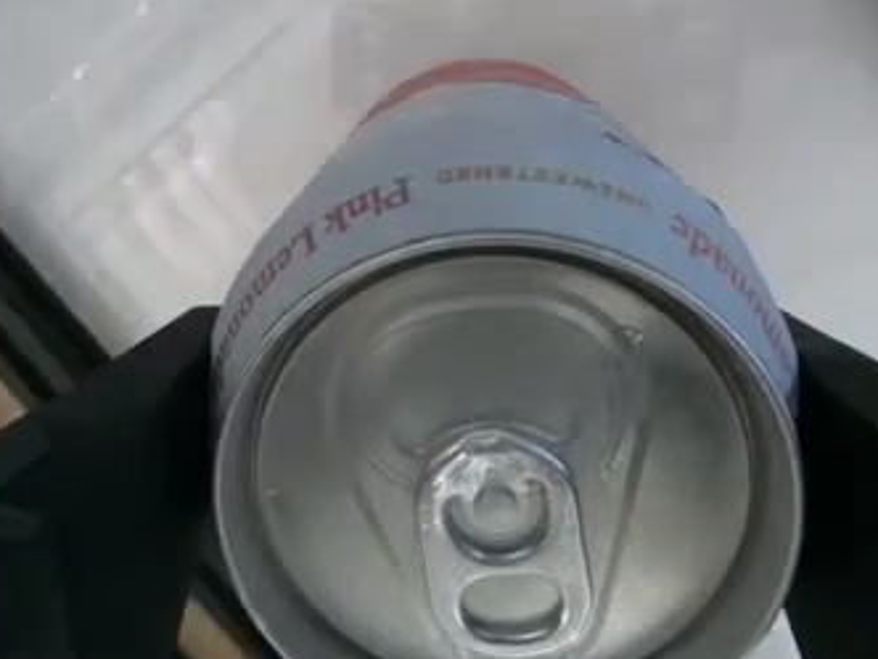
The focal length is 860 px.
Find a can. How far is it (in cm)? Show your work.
Position in the image: (509, 366)
Edges: (215, 368), (794, 363)
Apparent size = sqrt((794 - 215)^2 + (368 - 363)^2) = 579 px
True size ≈ 5.8 cm
Depth = focal length * true size / apparent size = 860 * 5.8 / 579 = 8.6 cm
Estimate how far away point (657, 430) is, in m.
0.086
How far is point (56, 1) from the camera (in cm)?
21.7
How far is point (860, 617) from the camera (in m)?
0.075
